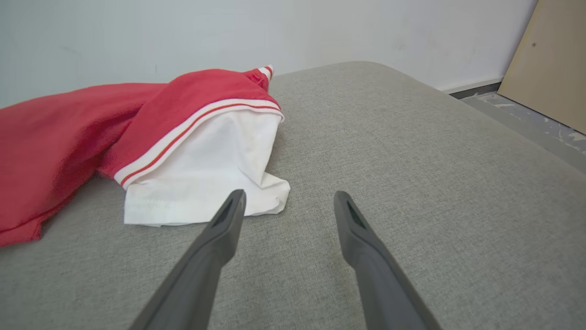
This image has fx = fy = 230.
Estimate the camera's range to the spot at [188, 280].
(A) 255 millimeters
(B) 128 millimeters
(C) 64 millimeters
C
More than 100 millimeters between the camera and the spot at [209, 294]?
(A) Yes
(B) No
B
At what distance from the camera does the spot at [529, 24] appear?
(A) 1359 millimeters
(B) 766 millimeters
B
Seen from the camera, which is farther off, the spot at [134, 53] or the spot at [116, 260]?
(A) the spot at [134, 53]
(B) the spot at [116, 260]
A
